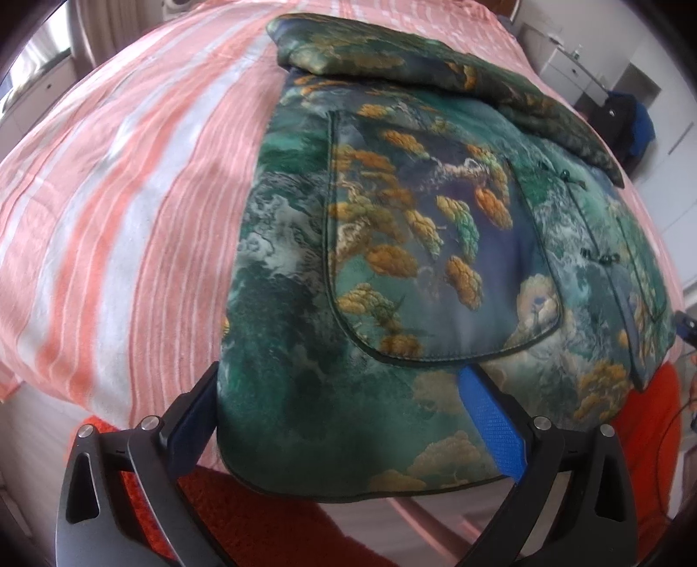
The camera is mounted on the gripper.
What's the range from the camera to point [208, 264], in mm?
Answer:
123
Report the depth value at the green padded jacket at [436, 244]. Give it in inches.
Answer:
4.6
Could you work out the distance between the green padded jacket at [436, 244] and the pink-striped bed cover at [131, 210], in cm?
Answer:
17.9
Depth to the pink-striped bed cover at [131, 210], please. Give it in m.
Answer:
0.124
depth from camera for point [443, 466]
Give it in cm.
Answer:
8.8
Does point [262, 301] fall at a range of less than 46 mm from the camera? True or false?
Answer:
false
